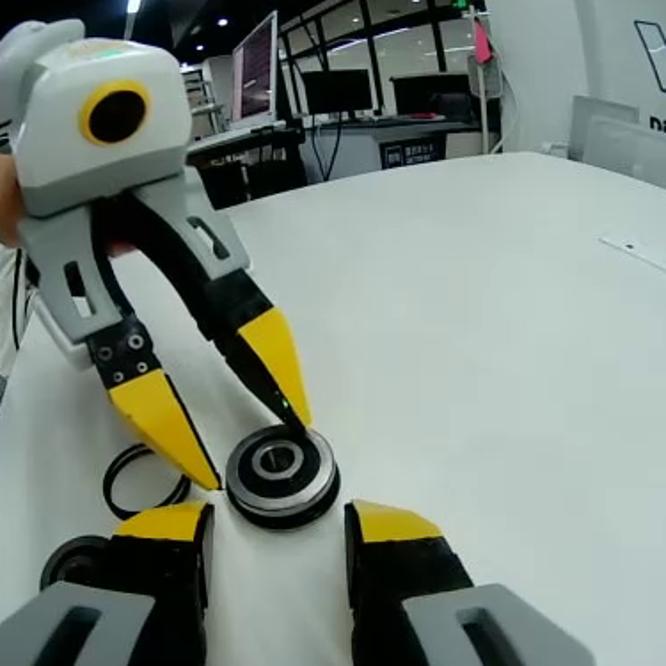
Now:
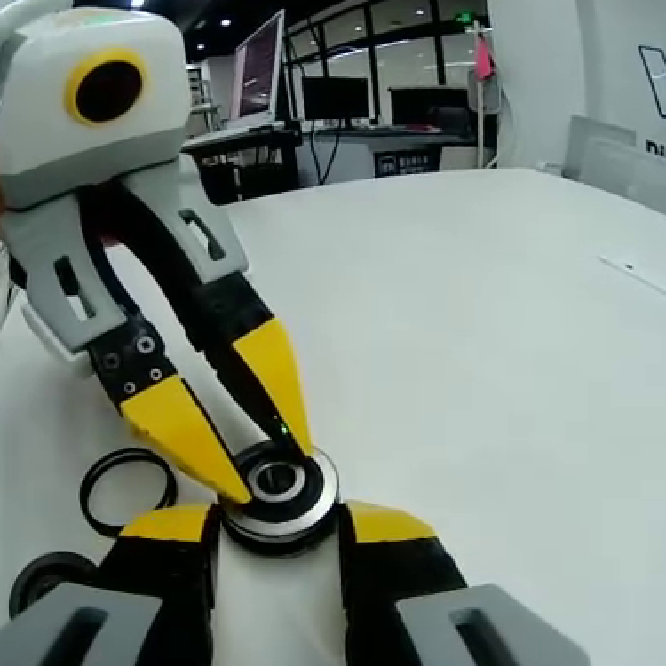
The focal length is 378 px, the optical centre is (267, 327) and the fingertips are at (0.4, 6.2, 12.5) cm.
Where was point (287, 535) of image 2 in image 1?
[287, 508]
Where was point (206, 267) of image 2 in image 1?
[213, 266]
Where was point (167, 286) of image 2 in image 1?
[179, 284]
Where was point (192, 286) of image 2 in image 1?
[202, 282]
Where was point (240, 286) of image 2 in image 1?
[243, 282]
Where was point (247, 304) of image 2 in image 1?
[250, 296]
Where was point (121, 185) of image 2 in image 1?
[133, 196]
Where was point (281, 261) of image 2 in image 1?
[286, 257]
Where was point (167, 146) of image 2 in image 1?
[172, 162]
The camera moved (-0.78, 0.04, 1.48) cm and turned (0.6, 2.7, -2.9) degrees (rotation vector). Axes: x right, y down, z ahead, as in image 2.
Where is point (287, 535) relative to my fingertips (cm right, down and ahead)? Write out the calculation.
In image 1: (287, 508)
Lens distortion: significant, but it mostly cancels in the depth
Corrected for the turn = (287, 508) rotated by (-0.6, -2.7, 2.9) degrees = (260, 513)
Shift in x = 260 - 287 = -27 px
Pixels from centre = 260 - 267 = -7 px
Depth = (focal length * move right - pixels from centre * move ahead) / shift = (378 * (-0.78) - (-7) * 1.48) / (-27) = (-294.84 - (-10.36)) / (-27) = -284.48 / (-27) = 10.5 cm
Right of the camera: about 0.6 cm
Down from the camera: about 6.5 cm
Offset = (right, down, depth) - fingertips = (0.6, 6.5, 10.5) - (0.4, 6.2, 12.5) = (0.2, 0.3, -2.0) cm
Would closing now pinch that exact spot? yes
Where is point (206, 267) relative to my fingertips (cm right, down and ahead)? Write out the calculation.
In image 1: (213, 266)
Lens distortion: small
Corrected for the turn = (213, 266) rotated by (-0.6, -2.7, 2.9) degrees = (198, 266)
Shift in x = 198 - 206 = -8 px, too small to triangulate
Estimated depth: about 13.6 cm
Right of the camera = (x - centre x) * depth / focal length = (206 - 267) * 13.6 / 378 = -2.2 cm
Down from the camera = (y - centre y) * depth / focal length = (267 - 327) * 13.6 / 378 = -2.2 cm
Offset = (right, down, depth) - fingertips = (-2.2, -2.2, 13.6) - (0.4, 6.2, 12.5) = (-2.6, -8.4, 1.1) cm
Would closing now pinch that exact spot? no
